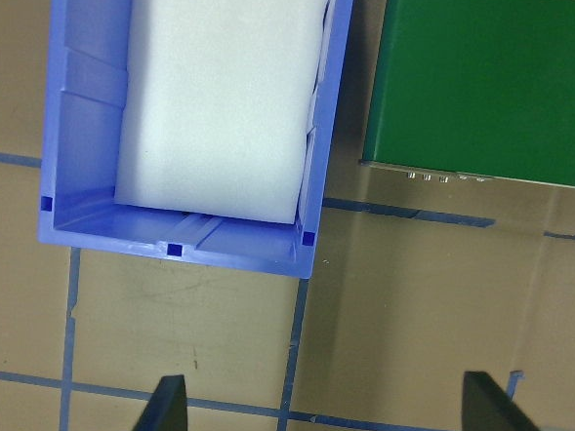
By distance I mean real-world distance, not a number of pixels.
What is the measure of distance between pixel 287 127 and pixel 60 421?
0.42m

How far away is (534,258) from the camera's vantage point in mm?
467

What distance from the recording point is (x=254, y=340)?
19.23 inches

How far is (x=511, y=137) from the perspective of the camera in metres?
0.38

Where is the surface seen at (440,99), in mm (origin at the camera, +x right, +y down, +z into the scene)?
(128, -97, 379)

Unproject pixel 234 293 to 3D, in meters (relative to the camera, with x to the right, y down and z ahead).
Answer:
(-0.056, 0.084, 0.481)

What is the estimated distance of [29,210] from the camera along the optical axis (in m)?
0.47

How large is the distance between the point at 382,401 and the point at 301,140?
298 millimetres

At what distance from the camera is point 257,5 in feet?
1.34

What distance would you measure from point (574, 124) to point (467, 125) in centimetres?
9.0

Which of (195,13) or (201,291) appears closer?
(195,13)

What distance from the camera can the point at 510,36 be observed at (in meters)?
0.37

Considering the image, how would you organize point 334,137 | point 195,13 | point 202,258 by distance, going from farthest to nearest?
point 334,137 > point 195,13 > point 202,258

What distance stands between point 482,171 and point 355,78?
150 millimetres

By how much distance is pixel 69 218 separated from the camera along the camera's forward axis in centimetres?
35.4

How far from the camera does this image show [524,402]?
492mm

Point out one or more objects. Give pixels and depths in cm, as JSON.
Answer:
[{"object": "bin", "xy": [78, 231], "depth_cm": 34.0}]

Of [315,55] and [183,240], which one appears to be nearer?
[183,240]
